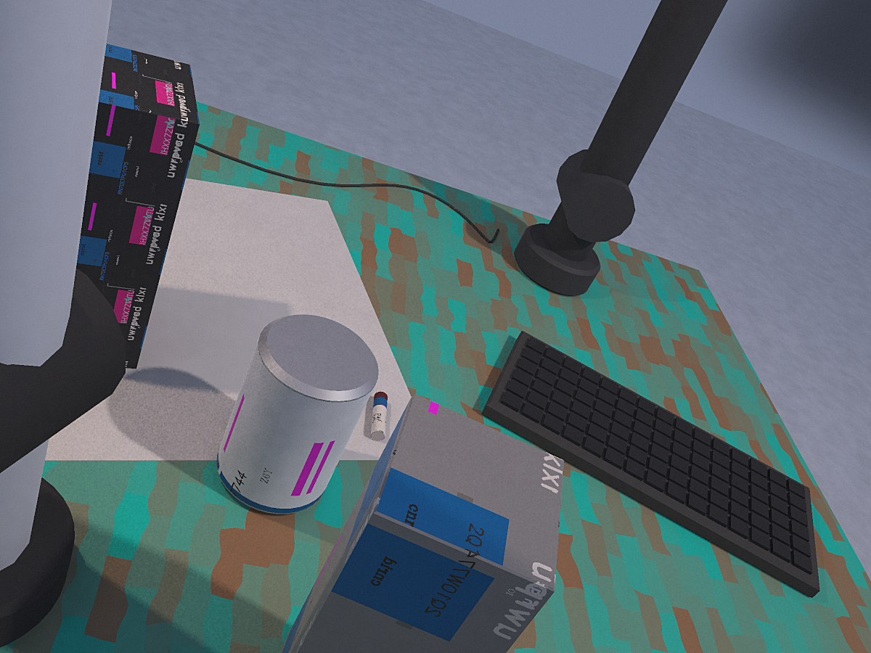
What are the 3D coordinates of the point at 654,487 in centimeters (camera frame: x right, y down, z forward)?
(17.7, 13.1, 68.7)

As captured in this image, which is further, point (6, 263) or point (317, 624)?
point (317, 624)

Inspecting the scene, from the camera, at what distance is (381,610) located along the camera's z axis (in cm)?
33.3

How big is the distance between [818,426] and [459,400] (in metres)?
2.496

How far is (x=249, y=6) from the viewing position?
12.385 ft

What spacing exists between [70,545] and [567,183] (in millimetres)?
599

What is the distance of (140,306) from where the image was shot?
1.809 ft

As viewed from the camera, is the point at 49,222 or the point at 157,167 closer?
the point at 49,222

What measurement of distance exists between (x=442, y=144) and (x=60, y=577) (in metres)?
3.134

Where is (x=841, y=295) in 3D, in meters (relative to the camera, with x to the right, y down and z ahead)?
(1.855, -0.141, 3.884)

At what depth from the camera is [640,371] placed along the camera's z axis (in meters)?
0.850

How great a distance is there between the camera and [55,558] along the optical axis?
420mm

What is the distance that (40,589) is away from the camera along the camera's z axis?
0.407m

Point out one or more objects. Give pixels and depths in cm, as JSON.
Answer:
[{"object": "can", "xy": [295, 413], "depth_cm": 48.1}]

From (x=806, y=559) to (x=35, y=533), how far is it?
572mm

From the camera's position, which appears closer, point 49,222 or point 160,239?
point 49,222

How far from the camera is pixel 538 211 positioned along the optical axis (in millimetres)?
3294

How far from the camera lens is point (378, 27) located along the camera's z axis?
4.240 m
